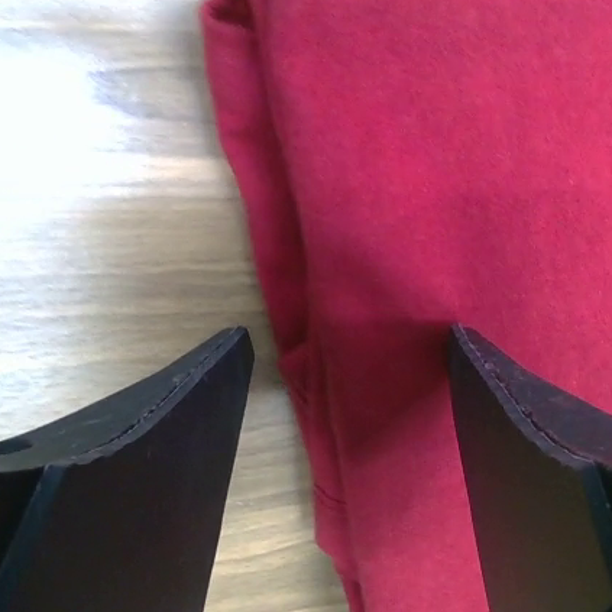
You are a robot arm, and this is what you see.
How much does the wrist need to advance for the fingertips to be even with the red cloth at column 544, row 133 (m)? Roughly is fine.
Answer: 0.03
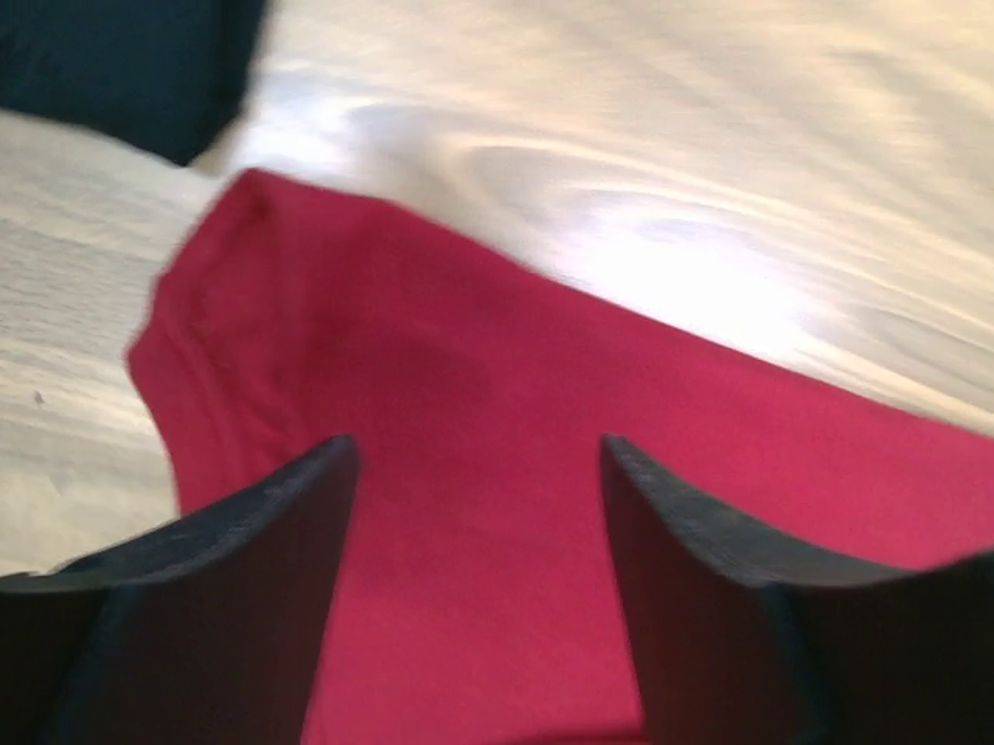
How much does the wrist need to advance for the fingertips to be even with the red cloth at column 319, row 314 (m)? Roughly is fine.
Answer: 0.05
